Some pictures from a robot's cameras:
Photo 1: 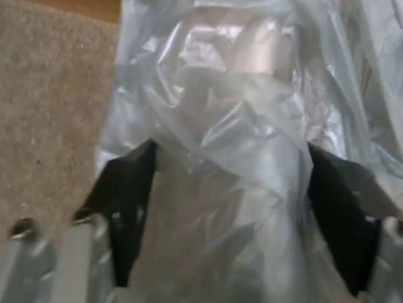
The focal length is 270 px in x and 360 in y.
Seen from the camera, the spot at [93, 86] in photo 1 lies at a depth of 36 cm.
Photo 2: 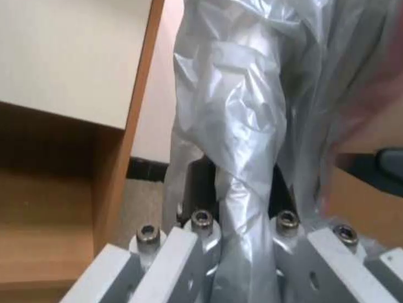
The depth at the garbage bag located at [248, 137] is 11 cm.
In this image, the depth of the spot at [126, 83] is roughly 31 cm.
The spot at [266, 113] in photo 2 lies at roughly 11 cm from the camera.
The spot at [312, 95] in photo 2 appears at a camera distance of 14 cm.
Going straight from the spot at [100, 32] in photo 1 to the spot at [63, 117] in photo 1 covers 11 cm.
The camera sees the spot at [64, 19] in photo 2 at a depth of 26 cm.
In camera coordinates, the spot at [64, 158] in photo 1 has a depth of 33 cm.
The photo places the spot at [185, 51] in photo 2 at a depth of 14 cm.
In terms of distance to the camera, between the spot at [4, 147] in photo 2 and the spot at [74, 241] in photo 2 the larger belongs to the spot at [4, 147] in photo 2.
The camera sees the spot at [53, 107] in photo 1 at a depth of 34 cm.
